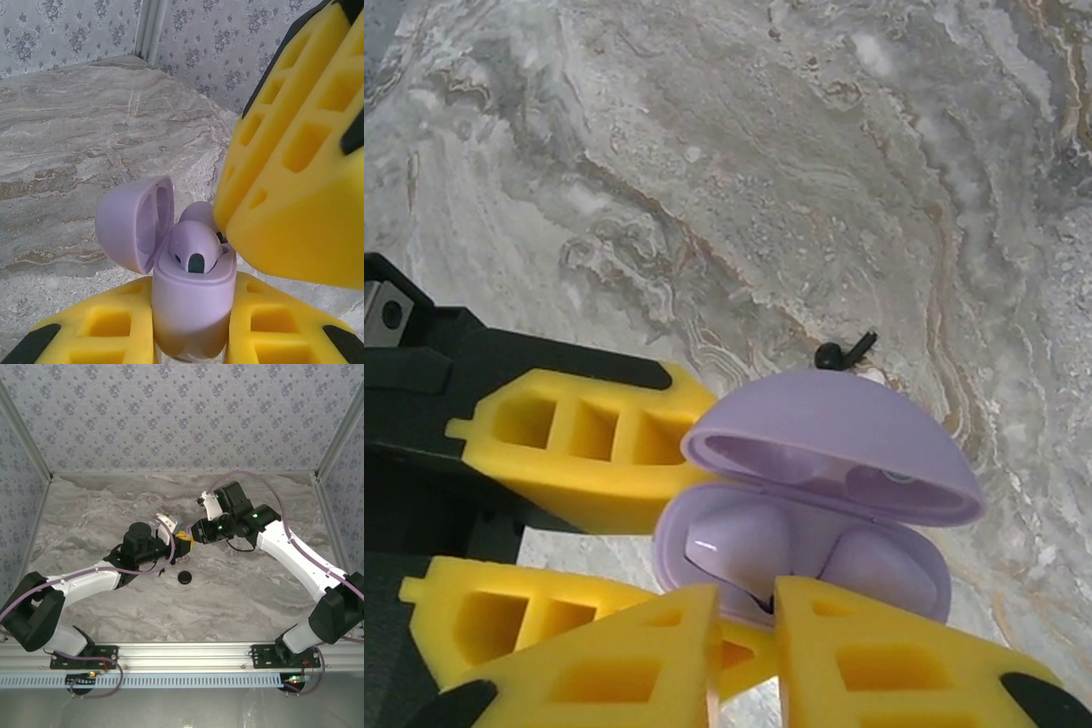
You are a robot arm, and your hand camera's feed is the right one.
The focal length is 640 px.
Input: Is the spot at <559, 291> farther from the camera than the spot at <1006, 45>, or is it the other way around?
(1) the spot at <559, 291> (2) the spot at <1006, 45>
Output: 1
Input: Along the viewing direction, how far away is the spot at <586, 482>?
(1) 11.0 cm (2) 21.0 cm (3) 40.1 cm
Output: 1
Input: From this vantage point, how far off is the spot at <780, 727>?
(1) 57.4 cm (2) 8.2 cm (3) 15.7 cm (4) 30.0 cm
Output: 4
Input: Tell me if the spot at <862, 409> is nearer to the camera than 5.8 cm.
(1) Yes (2) No
Output: 2
Input: The short stem at pixel <852, 354> — depth?
(1) 103.4 cm (2) 56.5 cm (3) 30.8 cm (4) 189.3 cm
Output: 3
Input: How far off is the spot at <1088, 673> from whoever took this picture?
(1) 24.6 cm (2) 15.6 cm
Output: 1
